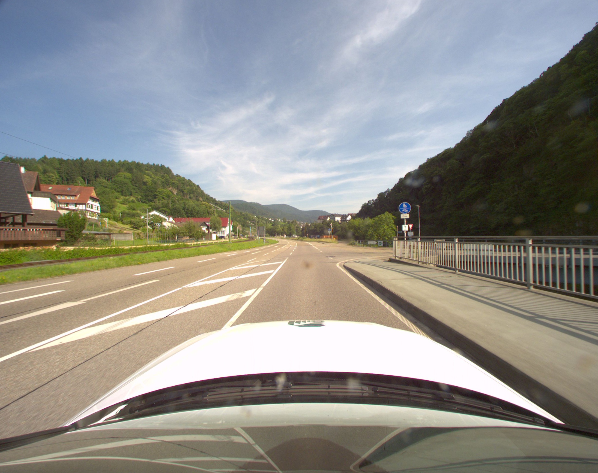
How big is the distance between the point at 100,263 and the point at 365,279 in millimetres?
13597

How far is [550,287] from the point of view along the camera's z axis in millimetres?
4649

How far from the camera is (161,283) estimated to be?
25.9 feet

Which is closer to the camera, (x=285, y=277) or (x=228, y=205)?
(x=285, y=277)

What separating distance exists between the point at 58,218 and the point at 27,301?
4152 cm

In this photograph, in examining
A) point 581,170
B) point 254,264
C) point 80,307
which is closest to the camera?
point 80,307

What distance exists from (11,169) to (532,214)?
110999mm

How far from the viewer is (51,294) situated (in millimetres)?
6502

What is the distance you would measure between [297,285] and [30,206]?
1211 inches

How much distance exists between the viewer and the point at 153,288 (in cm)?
721

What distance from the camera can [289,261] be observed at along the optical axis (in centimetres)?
1479

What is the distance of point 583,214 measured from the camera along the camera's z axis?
57521mm

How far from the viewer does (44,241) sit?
23461mm

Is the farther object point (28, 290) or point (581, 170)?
point (581, 170)

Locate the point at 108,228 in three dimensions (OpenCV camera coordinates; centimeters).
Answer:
(-4208, -153, 4824)

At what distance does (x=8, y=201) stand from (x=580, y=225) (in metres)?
106

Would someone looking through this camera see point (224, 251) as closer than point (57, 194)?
Yes

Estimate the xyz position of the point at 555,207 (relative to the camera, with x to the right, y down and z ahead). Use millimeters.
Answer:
(76240, -8292, 67477)

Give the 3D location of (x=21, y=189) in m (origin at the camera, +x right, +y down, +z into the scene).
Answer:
(-28.26, -4.48, 22.44)

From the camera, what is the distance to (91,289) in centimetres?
708

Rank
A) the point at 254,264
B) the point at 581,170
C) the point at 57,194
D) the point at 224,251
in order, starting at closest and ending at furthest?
the point at 254,264
the point at 224,251
the point at 581,170
the point at 57,194

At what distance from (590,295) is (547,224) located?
3588 inches

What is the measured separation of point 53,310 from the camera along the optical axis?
4.98 meters
